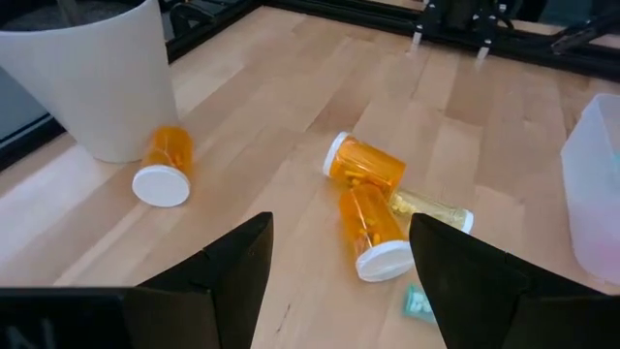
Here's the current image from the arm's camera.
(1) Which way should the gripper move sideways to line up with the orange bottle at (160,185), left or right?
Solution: left
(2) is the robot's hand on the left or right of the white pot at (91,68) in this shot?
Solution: right
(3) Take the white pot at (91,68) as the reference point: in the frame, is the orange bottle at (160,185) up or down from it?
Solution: down
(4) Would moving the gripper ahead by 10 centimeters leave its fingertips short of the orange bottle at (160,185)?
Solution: yes
